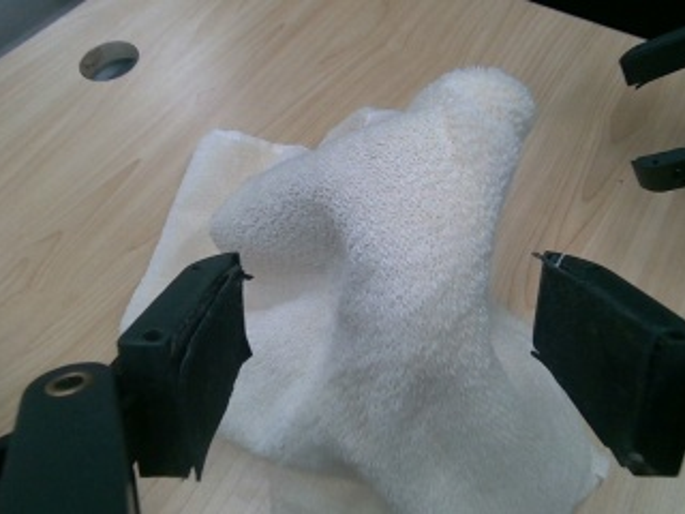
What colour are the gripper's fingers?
Black
distance from camera to point (x=168, y=266) in millimetres?
289 mm
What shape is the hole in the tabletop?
Round
Can you tell me whether point (x=116, y=313) or the towel located at (x=392, y=279) is closer to the camera?
the towel located at (x=392, y=279)
Give me the range from the camera to point (x=609, y=281). Measure in millimetres.
86 mm
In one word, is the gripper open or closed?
Open
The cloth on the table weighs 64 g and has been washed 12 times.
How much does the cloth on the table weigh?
64 g
